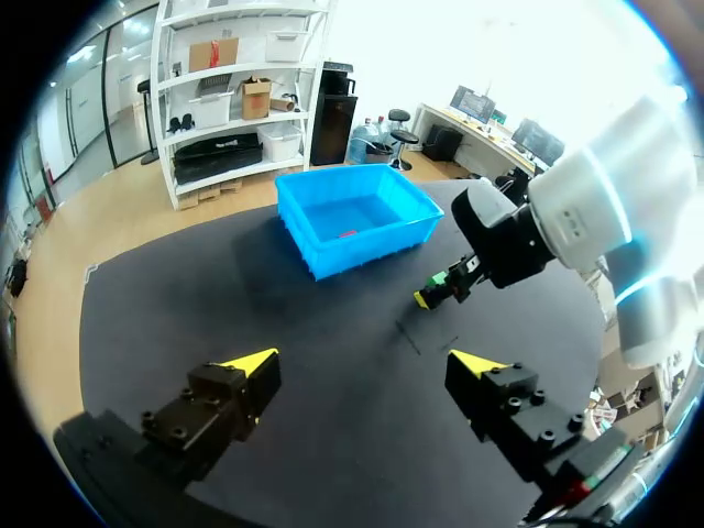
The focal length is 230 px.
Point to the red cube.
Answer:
(349,231)

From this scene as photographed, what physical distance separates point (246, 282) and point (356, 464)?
0.259m

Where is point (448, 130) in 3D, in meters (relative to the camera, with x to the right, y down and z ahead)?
(1.066, -1.726, 2.363)

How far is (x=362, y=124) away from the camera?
193.8 cm

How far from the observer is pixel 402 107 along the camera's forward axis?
2086mm

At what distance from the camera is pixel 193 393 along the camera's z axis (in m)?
0.064

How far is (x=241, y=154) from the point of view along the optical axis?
138.9cm

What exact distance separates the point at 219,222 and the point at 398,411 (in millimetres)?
391

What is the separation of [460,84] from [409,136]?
132.6 centimetres

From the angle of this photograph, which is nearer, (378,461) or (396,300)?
(378,461)

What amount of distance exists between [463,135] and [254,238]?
10.293 ft

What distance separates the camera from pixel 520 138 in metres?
1.856

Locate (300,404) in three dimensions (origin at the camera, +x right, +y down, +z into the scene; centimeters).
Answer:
(-6.4, 14.0, 20.5)

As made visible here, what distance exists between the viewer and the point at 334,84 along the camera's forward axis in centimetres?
149.6

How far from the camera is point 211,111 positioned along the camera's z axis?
3.107 ft

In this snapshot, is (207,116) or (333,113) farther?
(333,113)

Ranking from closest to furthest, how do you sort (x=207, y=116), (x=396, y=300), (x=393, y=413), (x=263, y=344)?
1. (x=393, y=413)
2. (x=263, y=344)
3. (x=396, y=300)
4. (x=207, y=116)

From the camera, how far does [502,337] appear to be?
30.6cm
